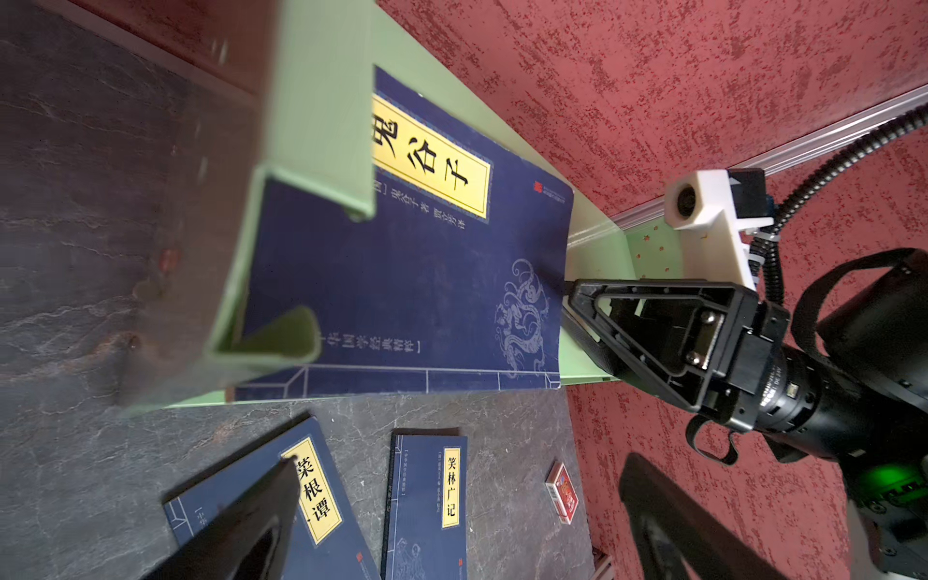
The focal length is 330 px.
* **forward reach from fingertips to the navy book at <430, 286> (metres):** 0.07
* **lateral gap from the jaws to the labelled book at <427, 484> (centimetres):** 4 to the left
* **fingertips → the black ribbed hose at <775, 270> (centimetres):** 26
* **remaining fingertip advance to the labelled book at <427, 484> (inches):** 9
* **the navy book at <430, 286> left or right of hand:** left
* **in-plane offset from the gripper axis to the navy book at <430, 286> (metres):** 0.01 to the left, 0.02 up
